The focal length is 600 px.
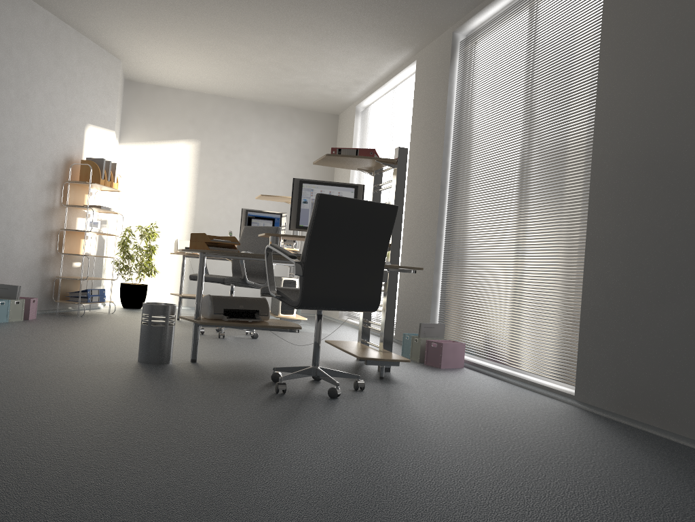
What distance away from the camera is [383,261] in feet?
10.8

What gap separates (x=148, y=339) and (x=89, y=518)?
7.63ft

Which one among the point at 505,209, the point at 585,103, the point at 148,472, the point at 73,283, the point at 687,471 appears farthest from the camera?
the point at 73,283

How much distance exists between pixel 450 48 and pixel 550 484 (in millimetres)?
4402

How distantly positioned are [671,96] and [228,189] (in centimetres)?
634

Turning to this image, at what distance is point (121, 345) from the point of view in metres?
4.39

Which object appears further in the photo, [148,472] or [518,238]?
[518,238]

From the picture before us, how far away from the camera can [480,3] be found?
16.5 ft

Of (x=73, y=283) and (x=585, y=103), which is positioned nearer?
(x=585, y=103)

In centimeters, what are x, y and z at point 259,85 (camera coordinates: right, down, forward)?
(-114, -227, 782)

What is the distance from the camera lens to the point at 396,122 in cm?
688

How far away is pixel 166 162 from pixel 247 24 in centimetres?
293

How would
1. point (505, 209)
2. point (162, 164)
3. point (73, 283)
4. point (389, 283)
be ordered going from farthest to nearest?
point (162, 164)
point (73, 283)
point (505, 209)
point (389, 283)

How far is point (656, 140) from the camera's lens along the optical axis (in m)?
3.10

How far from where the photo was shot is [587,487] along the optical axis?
2036 mm

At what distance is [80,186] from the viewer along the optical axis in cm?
655

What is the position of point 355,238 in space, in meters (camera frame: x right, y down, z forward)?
(0.04, -0.12, 3.17)

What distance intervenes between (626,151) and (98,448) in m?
2.95

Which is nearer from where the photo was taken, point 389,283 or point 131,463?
point 131,463

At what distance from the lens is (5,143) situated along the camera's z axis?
18.0ft

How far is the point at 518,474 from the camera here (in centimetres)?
212

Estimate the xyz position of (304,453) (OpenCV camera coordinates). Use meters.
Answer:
(-0.16, 0.69, 2.17)

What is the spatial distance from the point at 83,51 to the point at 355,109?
11.2ft
